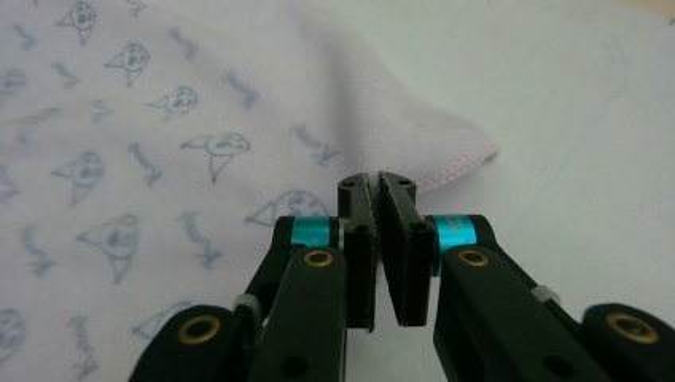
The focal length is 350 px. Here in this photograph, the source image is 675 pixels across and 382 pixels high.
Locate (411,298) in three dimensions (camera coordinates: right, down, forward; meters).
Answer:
(0.018, 0.026, 0.083)

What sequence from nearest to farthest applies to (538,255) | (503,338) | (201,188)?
(503,338) < (538,255) < (201,188)

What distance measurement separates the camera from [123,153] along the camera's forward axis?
0.564 ft

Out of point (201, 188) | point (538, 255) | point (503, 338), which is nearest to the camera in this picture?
point (503, 338)

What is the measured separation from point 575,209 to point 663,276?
0.034 m

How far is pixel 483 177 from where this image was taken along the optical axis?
0.477ft

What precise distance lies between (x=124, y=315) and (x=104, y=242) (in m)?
0.036

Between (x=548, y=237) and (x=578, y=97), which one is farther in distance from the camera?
(x=578, y=97)

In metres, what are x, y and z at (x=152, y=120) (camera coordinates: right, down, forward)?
(-0.097, -0.037, 0.181)

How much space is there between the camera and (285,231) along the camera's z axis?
3.37 inches

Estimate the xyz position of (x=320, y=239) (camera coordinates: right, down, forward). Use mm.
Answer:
(-4, 12, 84)

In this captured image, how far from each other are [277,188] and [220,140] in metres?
0.044

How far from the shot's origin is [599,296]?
121mm

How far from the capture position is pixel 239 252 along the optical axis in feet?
0.462

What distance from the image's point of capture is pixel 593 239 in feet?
0.428

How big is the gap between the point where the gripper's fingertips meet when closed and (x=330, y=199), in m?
0.033

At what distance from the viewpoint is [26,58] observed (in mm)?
219

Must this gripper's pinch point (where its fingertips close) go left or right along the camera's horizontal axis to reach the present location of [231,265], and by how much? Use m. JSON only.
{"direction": "left", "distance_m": 0.051}

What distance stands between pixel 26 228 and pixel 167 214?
68 millimetres

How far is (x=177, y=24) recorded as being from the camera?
0.682 ft

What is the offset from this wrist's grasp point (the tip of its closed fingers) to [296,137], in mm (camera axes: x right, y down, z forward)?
(-28, -32, 55)

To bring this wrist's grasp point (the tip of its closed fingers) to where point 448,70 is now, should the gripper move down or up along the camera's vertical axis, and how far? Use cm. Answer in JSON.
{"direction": "up", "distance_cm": 6.8}

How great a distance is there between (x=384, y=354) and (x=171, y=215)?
106mm

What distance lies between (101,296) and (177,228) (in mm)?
39

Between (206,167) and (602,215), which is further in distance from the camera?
(206,167)

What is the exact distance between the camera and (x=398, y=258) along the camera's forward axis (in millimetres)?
85
